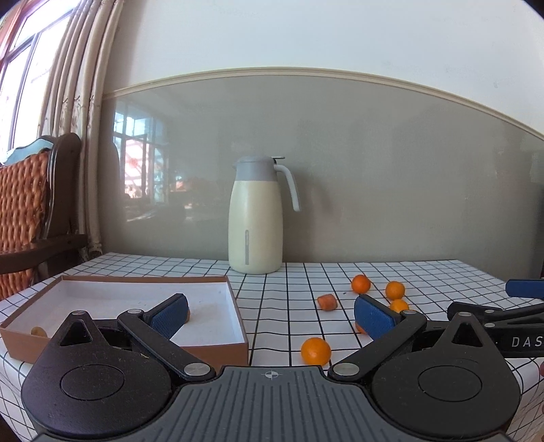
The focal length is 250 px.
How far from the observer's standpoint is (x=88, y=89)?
2.022 feet

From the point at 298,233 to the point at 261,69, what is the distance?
0.513m

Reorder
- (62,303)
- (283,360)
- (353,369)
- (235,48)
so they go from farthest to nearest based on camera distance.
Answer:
(235,48) → (62,303) → (283,360) → (353,369)

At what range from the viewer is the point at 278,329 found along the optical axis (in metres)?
0.357

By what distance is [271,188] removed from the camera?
58.5cm

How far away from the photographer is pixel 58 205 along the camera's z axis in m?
0.581

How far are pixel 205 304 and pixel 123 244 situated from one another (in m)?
0.521

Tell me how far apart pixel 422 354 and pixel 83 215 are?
3.059 ft

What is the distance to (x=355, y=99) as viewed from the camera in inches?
25.87

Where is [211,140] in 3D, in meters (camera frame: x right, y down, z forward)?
(-0.175, -0.275, 0.697)

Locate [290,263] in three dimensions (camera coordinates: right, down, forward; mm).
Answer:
(50, 78, 692)

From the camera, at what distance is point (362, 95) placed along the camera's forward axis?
0.653 meters

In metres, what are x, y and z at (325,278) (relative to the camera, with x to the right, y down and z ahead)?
(0.124, 0.101, 0.574)

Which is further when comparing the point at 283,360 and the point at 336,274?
the point at 336,274

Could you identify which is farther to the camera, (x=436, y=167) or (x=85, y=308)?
(x=436, y=167)

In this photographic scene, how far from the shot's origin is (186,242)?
74.4cm

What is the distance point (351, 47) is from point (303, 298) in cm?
77.7

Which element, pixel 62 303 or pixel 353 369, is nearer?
pixel 353 369

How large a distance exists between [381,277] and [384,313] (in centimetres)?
51.7

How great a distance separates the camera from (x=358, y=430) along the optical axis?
39 mm

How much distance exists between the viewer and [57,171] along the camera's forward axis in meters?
0.559

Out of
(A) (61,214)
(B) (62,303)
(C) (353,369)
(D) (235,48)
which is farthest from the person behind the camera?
(D) (235,48)

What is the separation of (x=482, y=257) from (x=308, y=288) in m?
0.729
